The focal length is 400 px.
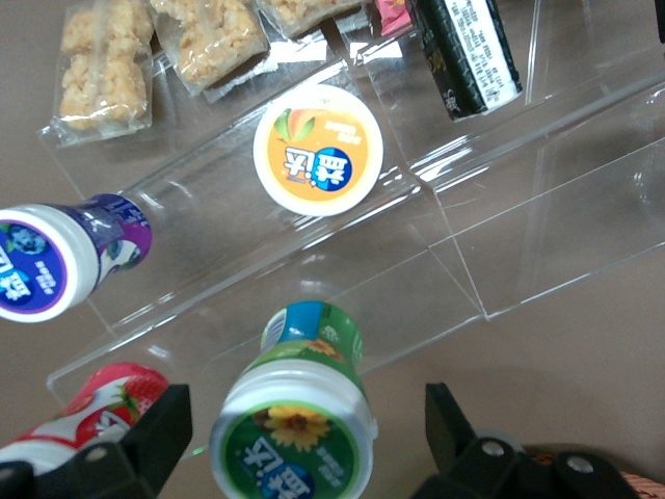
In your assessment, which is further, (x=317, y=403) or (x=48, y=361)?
(x=48, y=361)

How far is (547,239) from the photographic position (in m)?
0.343

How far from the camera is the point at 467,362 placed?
14.67 inches

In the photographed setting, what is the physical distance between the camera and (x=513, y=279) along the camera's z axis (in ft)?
1.155

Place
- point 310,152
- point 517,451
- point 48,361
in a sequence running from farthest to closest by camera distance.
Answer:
point 48,361 > point 310,152 > point 517,451

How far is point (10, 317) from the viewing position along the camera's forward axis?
7.42 inches

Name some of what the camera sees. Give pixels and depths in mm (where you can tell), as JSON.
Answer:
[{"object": "green gum", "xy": [293, 444], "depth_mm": 128}, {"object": "clear acrylic stepped stand", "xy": [457, 207]}]

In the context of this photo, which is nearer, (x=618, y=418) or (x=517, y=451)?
(x=517, y=451)

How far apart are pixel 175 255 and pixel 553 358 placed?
35.8 centimetres

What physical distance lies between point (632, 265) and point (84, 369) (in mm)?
421

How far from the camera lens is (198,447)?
264mm

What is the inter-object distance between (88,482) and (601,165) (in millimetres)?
382

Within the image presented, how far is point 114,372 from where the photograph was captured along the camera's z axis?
0.676 ft

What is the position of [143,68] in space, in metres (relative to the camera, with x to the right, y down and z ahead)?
(-0.141, -0.133, 0.290)

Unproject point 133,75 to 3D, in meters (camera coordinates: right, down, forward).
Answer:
(-0.143, -0.123, 0.279)

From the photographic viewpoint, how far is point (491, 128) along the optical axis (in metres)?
0.322

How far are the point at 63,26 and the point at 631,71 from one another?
1.418 feet

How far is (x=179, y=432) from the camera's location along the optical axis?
129 millimetres
